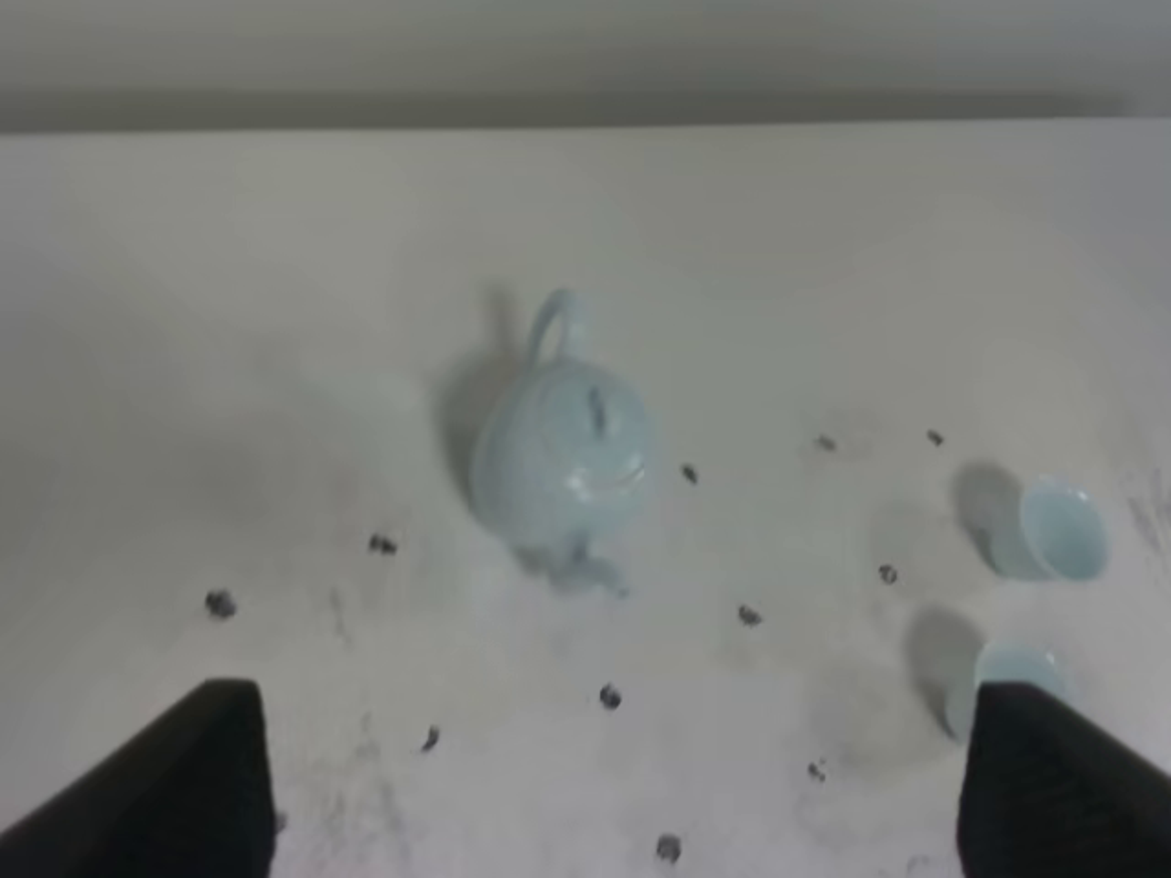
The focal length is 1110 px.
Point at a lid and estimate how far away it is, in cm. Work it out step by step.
Location: (591, 419)
Edge pixels: (593, 366), (593, 492)
Span in pixels = 492 - 366 = 126 px
True span: about 4.9 cm
Distance from the camera = focal length * true span / span in pixels = 1110 * 4.9 / 126 = 43.2 cm
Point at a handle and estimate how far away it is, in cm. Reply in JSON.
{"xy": [562, 306], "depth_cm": 44.9}
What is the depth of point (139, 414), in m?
0.425
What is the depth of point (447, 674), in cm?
43.1
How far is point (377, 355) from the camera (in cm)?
47.7
